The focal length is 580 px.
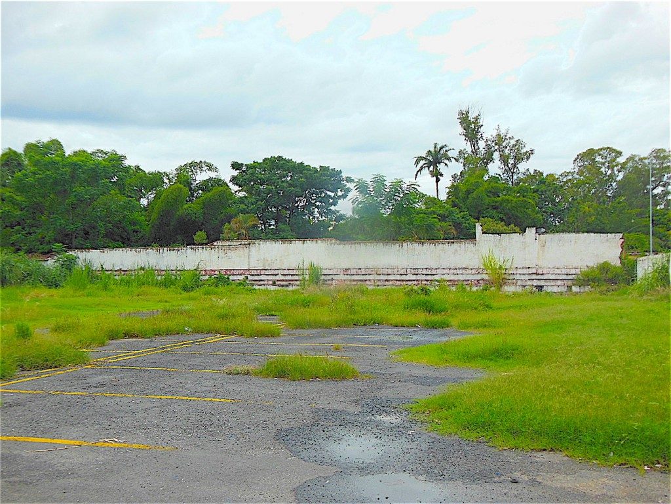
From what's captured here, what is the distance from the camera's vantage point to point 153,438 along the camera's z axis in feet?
19.9

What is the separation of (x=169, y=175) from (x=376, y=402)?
4455cm

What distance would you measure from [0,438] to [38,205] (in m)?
33.5

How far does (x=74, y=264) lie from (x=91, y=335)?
21110mm

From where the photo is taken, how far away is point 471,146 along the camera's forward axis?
176 ft

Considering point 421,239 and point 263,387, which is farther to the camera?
point 421,239

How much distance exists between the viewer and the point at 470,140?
5372 centimetres

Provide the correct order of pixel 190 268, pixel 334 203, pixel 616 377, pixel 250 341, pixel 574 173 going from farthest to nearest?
pixel 574 173 → pixel 334 203 → pixel 190 268 → pixel 250 341 → pixel 616 377

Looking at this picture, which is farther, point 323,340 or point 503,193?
point 503,193

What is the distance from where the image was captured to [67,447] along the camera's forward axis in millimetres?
5777

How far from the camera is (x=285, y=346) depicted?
1265 centimetres

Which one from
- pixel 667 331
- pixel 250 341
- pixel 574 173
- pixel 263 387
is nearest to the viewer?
pixel 263 387

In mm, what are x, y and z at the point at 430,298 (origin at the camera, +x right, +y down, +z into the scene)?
(3205, 1586, 19594)

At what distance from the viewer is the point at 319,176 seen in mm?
39062

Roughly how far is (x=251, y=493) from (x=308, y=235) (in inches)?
1361

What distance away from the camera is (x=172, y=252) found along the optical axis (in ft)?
102

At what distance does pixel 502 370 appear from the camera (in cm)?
898

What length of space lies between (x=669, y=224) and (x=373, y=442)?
39959 mm

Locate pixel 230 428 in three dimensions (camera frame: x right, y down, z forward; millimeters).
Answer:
(-1159, 1952, 6422)

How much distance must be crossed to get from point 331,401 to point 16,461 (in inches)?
143

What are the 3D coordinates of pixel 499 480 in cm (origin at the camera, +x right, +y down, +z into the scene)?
(136, 189, 480)

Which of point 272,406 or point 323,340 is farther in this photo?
point 323,340

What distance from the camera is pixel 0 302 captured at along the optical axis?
20.6m
